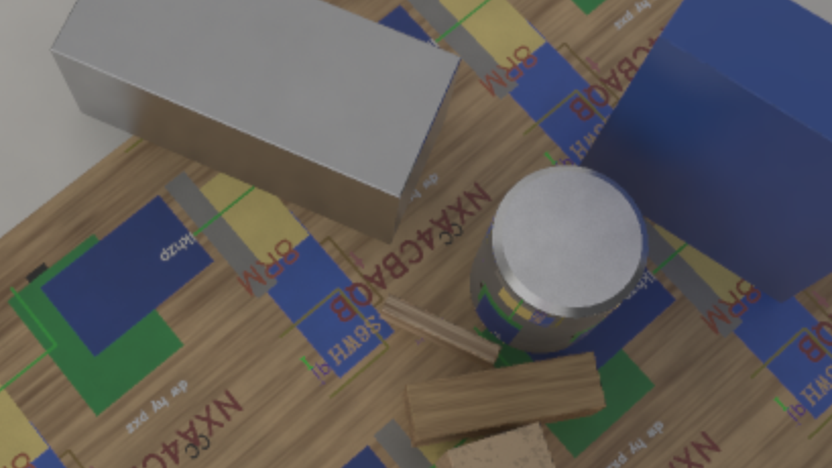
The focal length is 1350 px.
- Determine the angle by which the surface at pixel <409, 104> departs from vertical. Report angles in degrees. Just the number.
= 90
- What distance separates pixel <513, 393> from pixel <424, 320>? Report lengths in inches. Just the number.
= 2.4
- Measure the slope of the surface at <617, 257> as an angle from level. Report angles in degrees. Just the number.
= 0
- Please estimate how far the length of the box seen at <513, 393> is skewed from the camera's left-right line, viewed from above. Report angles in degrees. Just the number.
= 11
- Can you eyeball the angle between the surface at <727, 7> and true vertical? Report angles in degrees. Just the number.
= 90
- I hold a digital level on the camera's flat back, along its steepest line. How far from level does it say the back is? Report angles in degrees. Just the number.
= 15
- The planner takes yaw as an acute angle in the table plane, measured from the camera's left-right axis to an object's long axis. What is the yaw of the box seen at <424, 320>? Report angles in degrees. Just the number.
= 25
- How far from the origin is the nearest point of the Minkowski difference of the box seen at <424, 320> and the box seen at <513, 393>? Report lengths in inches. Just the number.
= 0.2
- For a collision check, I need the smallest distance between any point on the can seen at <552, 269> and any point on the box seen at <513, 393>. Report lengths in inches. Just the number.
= 0.3
